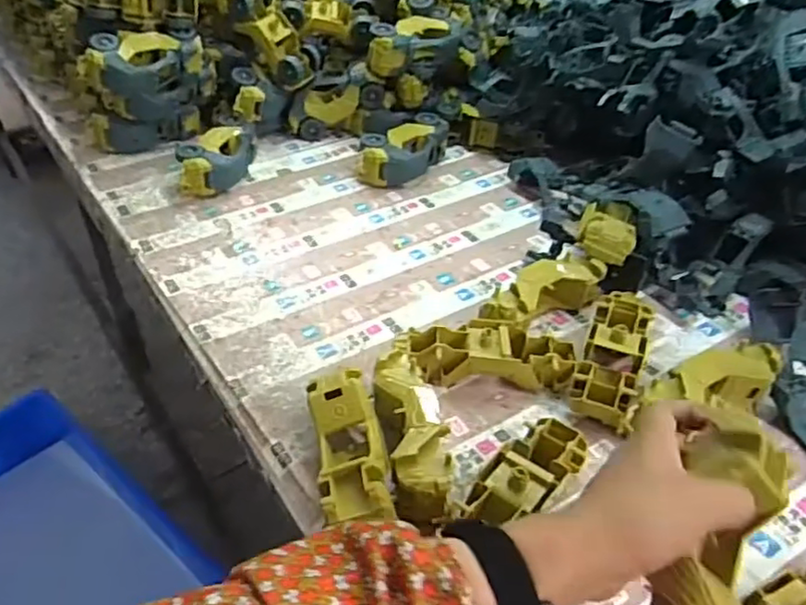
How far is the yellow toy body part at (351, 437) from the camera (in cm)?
55.7
